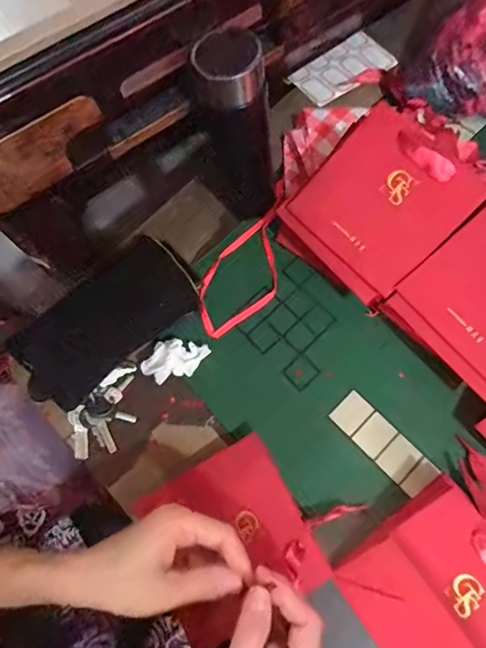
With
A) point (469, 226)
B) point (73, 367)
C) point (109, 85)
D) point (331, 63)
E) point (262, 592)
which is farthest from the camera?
point (331, 63)

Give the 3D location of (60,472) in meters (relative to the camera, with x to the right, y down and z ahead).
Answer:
(-0.314, 0.256, 0.772)

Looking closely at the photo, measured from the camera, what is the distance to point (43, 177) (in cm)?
37.6

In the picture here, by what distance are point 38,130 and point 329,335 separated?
1.102ft

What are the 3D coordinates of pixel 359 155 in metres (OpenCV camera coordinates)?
(0.116, -0.168, 0.434)

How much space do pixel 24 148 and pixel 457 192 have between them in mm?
383

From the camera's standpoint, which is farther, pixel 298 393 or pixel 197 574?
pixel 298 393

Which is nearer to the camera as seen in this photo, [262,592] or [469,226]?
[262,592]

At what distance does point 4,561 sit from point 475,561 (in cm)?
37.0

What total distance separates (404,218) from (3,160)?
1.176ft

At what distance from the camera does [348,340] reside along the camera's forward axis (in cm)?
48.1

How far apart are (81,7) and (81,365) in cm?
32.1

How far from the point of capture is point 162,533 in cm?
34.0

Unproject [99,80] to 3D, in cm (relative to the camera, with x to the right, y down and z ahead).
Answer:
(-11.2, -19.0, 33.9)

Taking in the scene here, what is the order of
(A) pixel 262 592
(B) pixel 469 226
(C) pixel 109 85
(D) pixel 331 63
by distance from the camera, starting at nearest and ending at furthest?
(A) pixel 262 592, (C) pixel 109 85, (B) pixel 469 226, (D) pixel 331 63

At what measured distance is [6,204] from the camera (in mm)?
384

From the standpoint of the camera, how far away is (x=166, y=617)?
0.455 m

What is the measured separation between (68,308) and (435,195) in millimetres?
401

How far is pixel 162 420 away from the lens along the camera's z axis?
47.4cm

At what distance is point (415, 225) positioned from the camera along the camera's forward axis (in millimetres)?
430

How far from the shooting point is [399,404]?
45.9 cm

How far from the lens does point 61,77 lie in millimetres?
320
